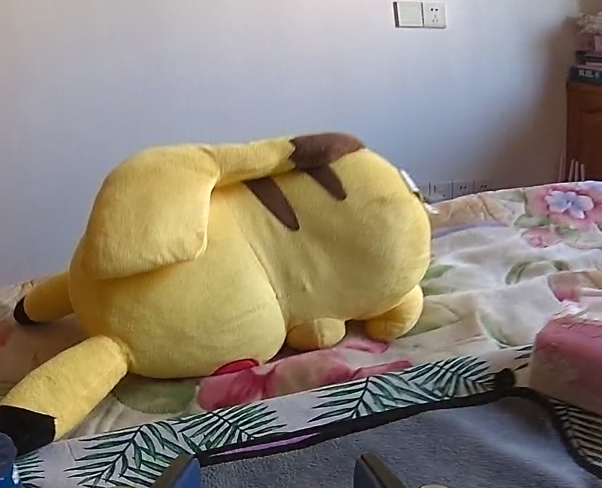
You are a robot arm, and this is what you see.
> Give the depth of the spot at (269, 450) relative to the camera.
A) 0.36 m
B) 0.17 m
A
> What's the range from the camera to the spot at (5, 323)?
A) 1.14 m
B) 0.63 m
B
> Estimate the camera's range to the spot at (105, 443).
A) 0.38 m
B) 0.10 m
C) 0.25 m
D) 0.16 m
A
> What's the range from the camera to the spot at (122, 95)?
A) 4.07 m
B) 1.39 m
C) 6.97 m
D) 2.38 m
B
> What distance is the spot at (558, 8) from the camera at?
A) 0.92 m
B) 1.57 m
B
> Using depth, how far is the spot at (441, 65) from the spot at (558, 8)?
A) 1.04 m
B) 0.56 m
B
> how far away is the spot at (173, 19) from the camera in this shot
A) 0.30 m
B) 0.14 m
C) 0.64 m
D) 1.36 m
D
